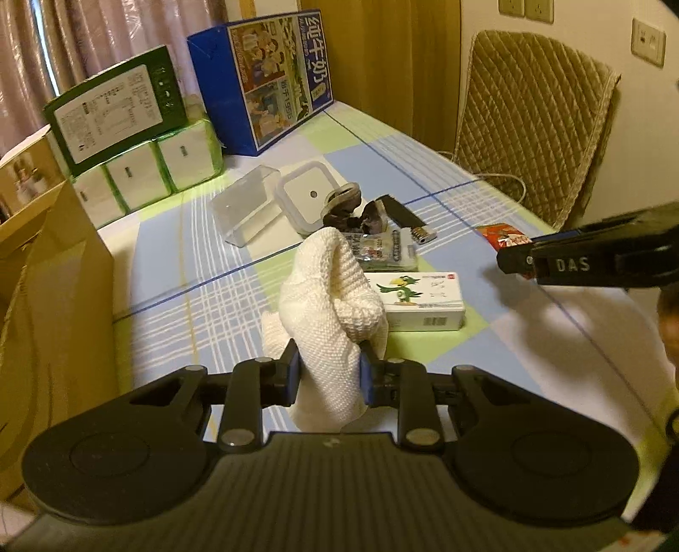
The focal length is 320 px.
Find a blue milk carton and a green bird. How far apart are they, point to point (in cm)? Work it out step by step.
Blue milk carton: at (271, 80), depth ≈ 45.5 cm
Green bird: at (418, 301), depth ≈ 22.7 cm
Offset in the image plane ≈ 37.5 cm
Depth offset = 45.5 - 22.7 = 22.8 cm
Distance = sqrt(offset in the image plane^2 + depth offset^2) = sqrt(37.5^2 + 22.8^2) = 43.9 cm
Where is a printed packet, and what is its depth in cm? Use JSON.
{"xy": [382, 251], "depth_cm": 27.7}
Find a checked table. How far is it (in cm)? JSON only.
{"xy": [211, 309], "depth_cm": 28.0}
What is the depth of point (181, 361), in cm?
24.2
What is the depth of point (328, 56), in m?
0.613
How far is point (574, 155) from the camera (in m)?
0.524
